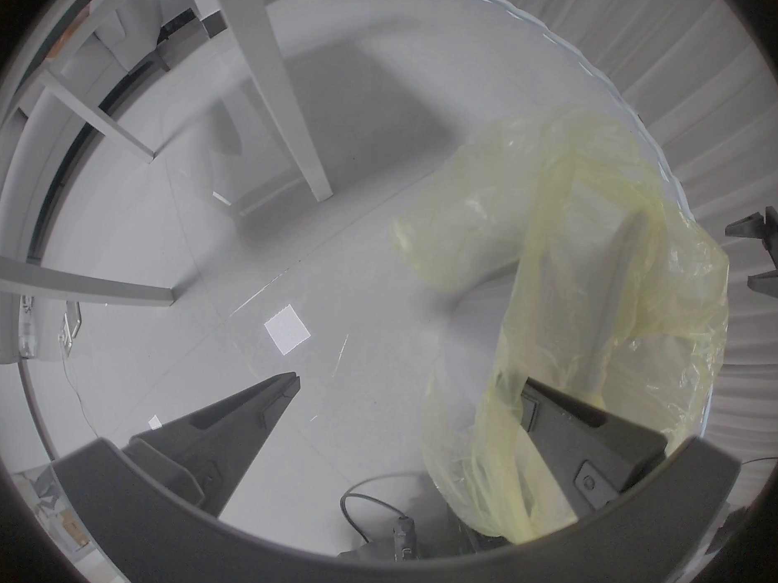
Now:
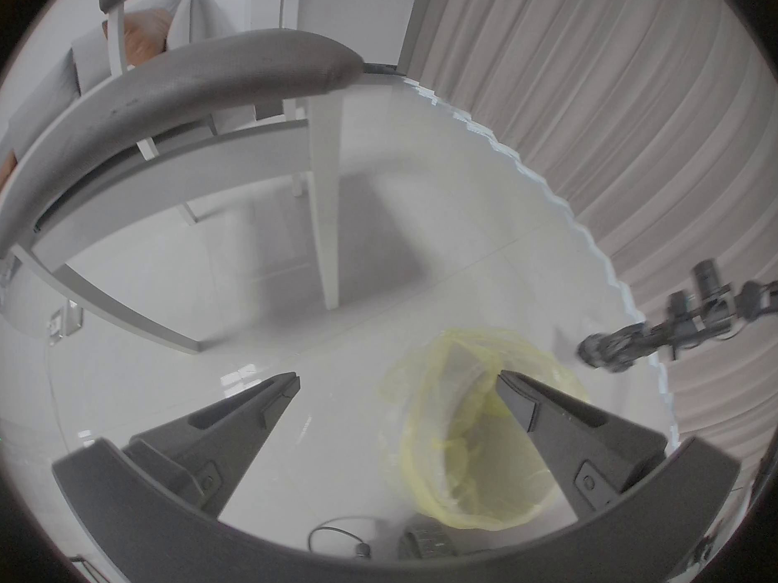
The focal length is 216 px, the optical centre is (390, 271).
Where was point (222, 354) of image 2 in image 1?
[198, 294]
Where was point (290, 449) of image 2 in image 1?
[299, 401]
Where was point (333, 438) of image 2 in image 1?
[352, 380]
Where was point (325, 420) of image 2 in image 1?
[338, 358]
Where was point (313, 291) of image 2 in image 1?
[296, 182]
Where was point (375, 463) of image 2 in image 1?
[414, 407]
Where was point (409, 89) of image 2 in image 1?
out of view
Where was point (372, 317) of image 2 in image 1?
[385, 202]
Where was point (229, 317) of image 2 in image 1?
[199, 246]
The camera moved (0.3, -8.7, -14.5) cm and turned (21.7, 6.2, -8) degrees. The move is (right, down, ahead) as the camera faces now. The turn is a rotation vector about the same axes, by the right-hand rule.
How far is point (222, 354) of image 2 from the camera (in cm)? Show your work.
Same point in image 1: (198, 294)
Lens distortion: too large to triangulate
Estimated depth ≈ 36.4 cm
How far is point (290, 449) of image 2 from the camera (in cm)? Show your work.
Same point in image 1: (299, 401)
Lens distortion: too large to triangulate
Estimated depth ≈ 31.4 cm
